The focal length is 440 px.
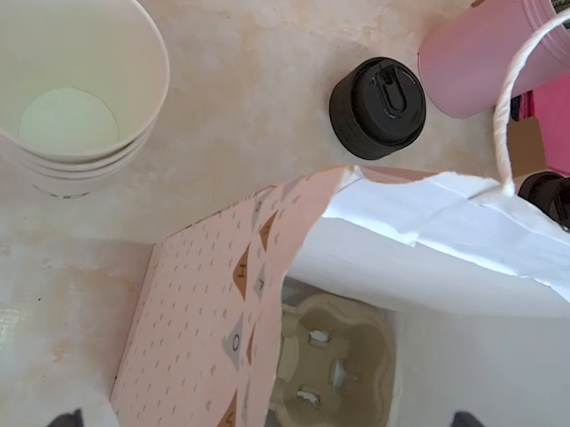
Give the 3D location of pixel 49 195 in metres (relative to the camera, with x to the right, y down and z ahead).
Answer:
(-0.175, -0.014, 0.320)

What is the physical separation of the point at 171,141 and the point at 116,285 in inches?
4.63

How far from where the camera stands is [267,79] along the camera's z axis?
42.2cm

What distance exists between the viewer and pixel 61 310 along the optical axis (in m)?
0.314

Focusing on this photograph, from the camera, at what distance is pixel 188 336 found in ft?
0.647

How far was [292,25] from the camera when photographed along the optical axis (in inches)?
17.54

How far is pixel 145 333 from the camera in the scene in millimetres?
277

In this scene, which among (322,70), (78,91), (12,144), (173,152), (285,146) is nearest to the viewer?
(12,144)

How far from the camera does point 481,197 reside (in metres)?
0.121

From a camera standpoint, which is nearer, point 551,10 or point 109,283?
point 109,283

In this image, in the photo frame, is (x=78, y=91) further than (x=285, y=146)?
No

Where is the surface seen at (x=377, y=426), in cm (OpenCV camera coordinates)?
(7.0, 15.1, 35.4)

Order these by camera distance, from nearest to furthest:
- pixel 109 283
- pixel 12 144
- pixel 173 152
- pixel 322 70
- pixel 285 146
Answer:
pixel 12 144, pixel 109 283, pixel 173 152, pixel 285 146, pixel 322 70

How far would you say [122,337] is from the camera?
0.330m

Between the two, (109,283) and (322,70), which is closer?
(109,283)

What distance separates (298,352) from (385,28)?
1.165 feet

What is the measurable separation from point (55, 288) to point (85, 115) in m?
0.119

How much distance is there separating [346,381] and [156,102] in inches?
10.20

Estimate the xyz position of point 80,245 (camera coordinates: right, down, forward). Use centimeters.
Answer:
(-15.4, 2.2, 32.6)

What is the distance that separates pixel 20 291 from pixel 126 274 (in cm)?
7.1

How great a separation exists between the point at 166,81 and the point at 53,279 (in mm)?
187

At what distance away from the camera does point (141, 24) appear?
0.214 m

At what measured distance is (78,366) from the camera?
1.032 feet
